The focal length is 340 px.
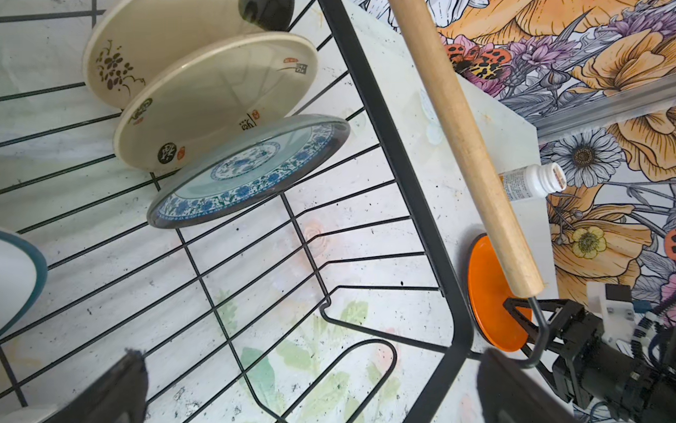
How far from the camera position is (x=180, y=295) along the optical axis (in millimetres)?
270

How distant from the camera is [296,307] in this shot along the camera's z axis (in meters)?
0.33

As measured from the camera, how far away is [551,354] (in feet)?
1.62

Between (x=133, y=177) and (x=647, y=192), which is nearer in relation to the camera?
(x=133, y=177)

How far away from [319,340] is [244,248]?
0.380ft

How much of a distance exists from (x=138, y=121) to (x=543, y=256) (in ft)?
2.33

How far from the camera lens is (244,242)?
1.009 ft

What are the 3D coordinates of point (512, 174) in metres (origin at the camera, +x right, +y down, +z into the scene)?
(0.268, -0.057, 0.543)

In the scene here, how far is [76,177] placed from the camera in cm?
23.5

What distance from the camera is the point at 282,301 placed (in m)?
0.32

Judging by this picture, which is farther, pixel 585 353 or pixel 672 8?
pixel 672 8

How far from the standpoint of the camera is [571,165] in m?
0.76

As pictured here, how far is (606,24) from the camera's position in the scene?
0.51 meters

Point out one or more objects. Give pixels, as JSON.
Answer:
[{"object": "wire dish rack", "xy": [380, 121]}]

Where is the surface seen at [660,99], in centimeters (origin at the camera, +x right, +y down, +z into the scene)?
(58.9, -19.6, 64.8)

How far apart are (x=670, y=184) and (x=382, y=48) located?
57.3cm

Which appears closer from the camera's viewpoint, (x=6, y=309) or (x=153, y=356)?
(x=6, y=309)

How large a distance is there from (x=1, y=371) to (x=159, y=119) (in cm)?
17.5
